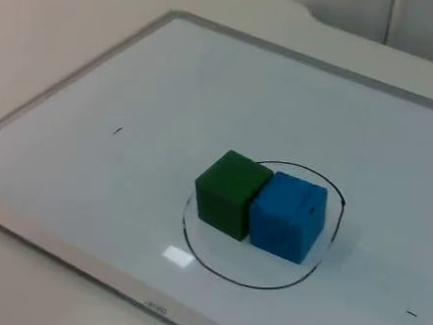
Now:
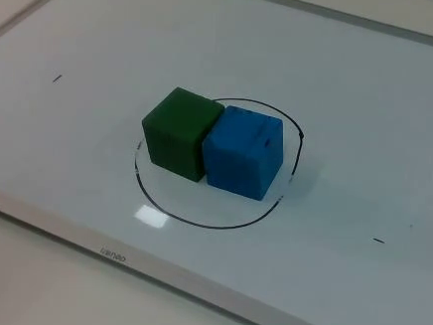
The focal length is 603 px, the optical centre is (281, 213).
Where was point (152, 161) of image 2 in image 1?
[199, 217]
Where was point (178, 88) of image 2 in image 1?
[231, 151]
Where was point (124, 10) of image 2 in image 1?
[184, 70]
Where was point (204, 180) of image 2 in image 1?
[247, 239]
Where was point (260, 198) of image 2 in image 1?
[299, 262]
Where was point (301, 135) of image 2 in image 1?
[343, 203]
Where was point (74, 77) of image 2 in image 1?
[134, 130]
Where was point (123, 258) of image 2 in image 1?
[165, 310]
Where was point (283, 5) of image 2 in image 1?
[334, 75]
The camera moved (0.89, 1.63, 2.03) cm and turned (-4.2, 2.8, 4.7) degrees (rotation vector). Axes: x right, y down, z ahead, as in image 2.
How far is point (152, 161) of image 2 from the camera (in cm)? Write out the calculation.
Match in image 1: (199, 217)
Lens distortion: small
Corrected for the turn = (199, 217) rotated by (4.2, -2.8, -4.7) degrees = (167, 181)
Parallax in y = 181 - 161 = 20 px
Pixels from centre = 181 - 213 = -32 px
Depth = (focal length * move down - pixels from centre * move ahead) / parallax = (603 * 1.63 - (-32) * 2.03) / 20 = (982.89 - (-64.96)) / 20 = 1047.85 / 20 = 52.4 cm
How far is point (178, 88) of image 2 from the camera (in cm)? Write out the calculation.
Match in image 1: (231, 151)
Lens distortion: small
Corrected for the turn = (231, 151) rotated by (4.2, -2.8, -4.7) degrees = (194, 111)
Parallax in y = 111 - 88 = 23 px
Pixels from centre = 111 - 213 = -102 px
Depth = (focal length * move down - pixels from centre * move ahead) / parallax = (603 * 1.63 - (-102) * 2.03) / 23 = (982.89 - (-207.06)) / 23 = 1189.95 / 23 = 51.7 cm
